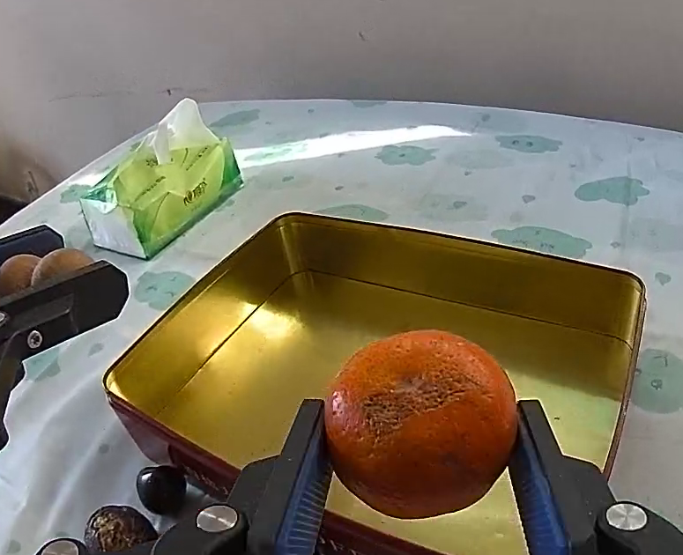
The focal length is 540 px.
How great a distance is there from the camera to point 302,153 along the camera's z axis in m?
0.575

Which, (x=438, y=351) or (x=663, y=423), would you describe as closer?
(x=438, y=351)

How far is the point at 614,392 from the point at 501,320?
0.084 meters

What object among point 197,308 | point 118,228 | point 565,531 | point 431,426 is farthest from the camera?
point 118,228

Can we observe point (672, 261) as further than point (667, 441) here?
Yes

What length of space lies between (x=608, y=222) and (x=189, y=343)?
1.024 ft

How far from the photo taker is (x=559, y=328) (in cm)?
29.8

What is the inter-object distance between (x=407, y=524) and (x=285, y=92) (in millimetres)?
833

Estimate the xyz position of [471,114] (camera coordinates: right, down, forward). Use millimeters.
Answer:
(144, -186, 586)

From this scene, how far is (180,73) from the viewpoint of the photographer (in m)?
1.052

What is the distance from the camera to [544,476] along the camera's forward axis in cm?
8.6

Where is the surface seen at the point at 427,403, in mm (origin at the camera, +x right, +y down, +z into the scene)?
(16, 24, 100)

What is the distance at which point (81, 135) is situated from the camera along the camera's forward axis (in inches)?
56.73

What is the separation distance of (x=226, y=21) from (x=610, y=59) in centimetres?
66.6

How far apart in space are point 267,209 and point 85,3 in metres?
1.052

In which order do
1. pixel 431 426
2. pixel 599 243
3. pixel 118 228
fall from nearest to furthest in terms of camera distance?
pixel 431 426, pixel 599 243, pixel 118 228

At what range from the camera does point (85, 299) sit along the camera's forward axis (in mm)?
153

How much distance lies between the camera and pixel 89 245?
500 mm

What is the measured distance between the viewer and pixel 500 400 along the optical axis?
10.2 centimetres

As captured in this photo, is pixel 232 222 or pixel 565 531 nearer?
pixel 565 531

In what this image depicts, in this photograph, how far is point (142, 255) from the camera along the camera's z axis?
449mm

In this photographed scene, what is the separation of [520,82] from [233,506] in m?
0.708

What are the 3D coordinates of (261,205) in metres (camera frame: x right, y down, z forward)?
(-0.075, -0.065, 0.494)
